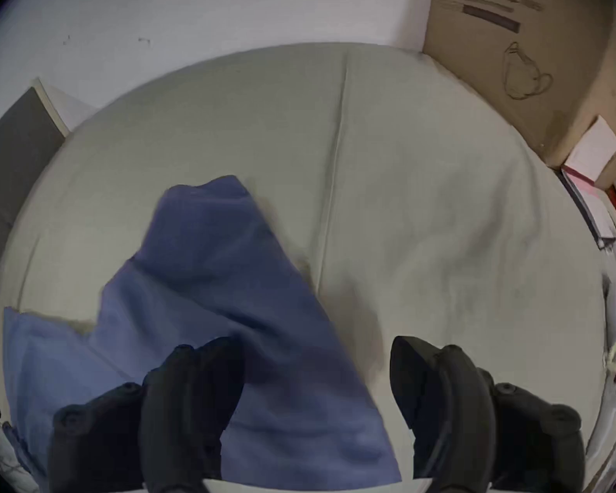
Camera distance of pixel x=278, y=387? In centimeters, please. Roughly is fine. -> 11
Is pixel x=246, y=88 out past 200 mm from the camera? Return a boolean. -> true
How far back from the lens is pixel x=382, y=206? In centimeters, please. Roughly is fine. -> 16
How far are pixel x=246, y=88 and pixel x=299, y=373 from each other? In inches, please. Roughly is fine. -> 15
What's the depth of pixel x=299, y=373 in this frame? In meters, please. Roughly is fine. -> 0.11
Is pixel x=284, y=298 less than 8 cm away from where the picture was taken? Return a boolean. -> false
